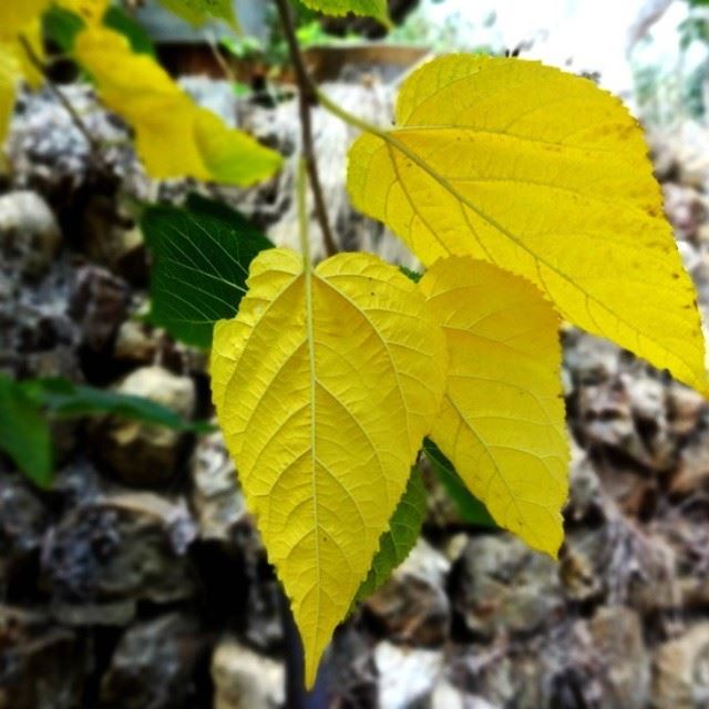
**Question:** Between the stone at (117, 557) and the yellow autumn leaf at (325, 415), how far is it?
**Answer:** roughly 95.3 cm

**Question:** I'm wondering how far the point at (260, 294) is from the point at (213, 140).
**Answer:** roughly 22.2 cm

**Question:** How far into the scene is the yellow autumn leaf at (325, 415), counting from the camera?
**Answer:** roughly 33.1 cm

**Question:** How far into the scene is the stone at (117, 557), counting from the camera?
**Answer:** roughly 122.9 cm

**Question:** Which of the point at (493, 568) and the point at (260, 294) is the camera farther from?
**Answer:** the point at (493, 568)

**Question:** What distance separates the point at (213, 140) from the camera?
**Answer:** roughly 53.7 cm

**Question:** How much is the distance from the point at (493, 568) to the point at (386, 328)?
**Answer:** roughly 94.7 cm

**Question:** Find out if the point at (386, 328) is farther than 50 cm from the camera
Answer yes or no.
**Answer:** no

